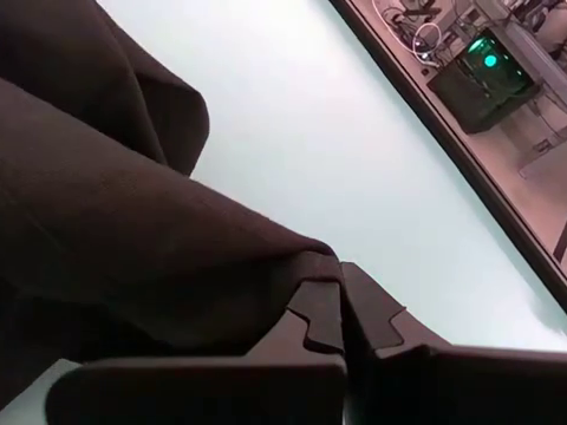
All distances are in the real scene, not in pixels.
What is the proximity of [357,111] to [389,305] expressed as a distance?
35.6 centimetres

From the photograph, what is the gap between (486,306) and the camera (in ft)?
1.125

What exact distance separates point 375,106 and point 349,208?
166 mm

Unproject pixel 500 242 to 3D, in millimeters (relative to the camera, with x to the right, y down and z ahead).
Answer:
(237, 33, 410)

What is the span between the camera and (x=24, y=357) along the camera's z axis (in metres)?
0.153

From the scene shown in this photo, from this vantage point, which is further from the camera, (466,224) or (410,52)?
(410,52)

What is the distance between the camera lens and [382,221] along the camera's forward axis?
1.087 ft

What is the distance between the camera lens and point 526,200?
2.624 metres

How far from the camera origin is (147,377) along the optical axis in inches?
1.37

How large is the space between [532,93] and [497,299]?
268.2 centimetres

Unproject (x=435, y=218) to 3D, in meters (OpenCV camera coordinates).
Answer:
(0.149, 0.006, 0.372)

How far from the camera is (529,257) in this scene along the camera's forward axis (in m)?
0.414

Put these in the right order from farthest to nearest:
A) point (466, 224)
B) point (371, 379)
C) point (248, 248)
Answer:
point (466, 224), point (248, 248), point (371, 379)

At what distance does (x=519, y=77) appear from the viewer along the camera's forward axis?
2.421 meters

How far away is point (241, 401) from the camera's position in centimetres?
3.6

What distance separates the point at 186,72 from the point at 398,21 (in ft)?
10.421

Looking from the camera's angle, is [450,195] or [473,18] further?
[473,18]
